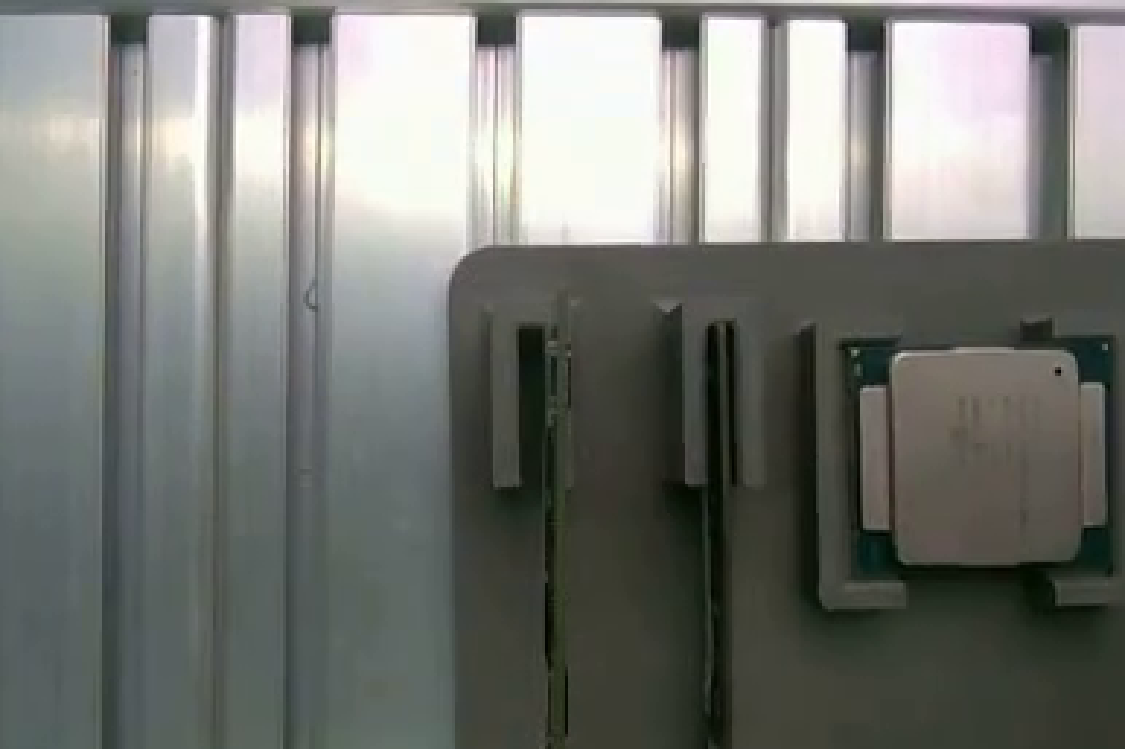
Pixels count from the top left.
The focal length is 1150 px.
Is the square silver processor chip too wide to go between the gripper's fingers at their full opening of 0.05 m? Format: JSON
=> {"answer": false}
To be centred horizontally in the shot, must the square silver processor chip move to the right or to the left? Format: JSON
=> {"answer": "left"}
